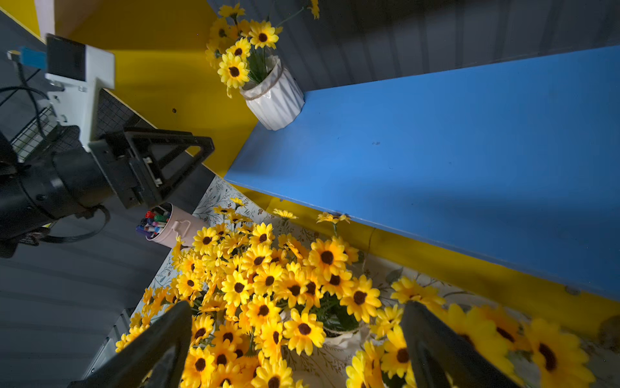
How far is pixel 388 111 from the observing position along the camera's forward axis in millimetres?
280

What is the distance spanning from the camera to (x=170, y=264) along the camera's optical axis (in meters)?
0.620

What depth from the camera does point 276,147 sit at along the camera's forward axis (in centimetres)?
37.4

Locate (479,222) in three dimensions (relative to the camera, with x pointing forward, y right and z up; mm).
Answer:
(175, 144, -24)

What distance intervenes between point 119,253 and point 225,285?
0.526m

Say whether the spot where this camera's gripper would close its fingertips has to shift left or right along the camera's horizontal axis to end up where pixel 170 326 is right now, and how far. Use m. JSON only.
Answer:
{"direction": "left", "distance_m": 0.045}

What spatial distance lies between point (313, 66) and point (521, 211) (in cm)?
55.7

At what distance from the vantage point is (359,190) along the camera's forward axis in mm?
246

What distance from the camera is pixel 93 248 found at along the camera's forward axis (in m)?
0.549

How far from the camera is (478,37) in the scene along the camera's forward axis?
385 mm

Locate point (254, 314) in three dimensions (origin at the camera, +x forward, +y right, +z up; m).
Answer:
(0.234, -0.049, -0.125)

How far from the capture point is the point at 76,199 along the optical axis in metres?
0.217

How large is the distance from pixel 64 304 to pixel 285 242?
625 millimetres

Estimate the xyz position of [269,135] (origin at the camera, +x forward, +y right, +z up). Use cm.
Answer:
(40.4, -5.8, 9.5)

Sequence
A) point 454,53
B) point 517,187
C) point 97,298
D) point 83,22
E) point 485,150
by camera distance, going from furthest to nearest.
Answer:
point 97,298 > point 454,53 > point 83,22 > point 485,150 > point 517,187

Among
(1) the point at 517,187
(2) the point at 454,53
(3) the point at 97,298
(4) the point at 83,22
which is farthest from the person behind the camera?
(3) the point at 97,298

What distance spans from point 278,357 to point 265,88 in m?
0.328

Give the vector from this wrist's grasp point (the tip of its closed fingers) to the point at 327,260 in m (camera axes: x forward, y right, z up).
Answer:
(0.116, 0.025, -0.013)

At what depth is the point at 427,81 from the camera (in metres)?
0.269

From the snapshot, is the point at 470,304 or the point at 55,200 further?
the point at 470,304

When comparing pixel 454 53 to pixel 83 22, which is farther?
pixel 454 53

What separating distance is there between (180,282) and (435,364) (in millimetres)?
340

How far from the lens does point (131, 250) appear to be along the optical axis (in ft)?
1.997

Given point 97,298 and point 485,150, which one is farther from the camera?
point 97,298

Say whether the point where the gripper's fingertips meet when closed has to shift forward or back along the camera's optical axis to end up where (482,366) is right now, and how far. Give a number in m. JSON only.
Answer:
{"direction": "back", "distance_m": 0.034}

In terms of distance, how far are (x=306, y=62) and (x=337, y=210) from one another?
488 mm

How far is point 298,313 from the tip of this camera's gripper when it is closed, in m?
0.113
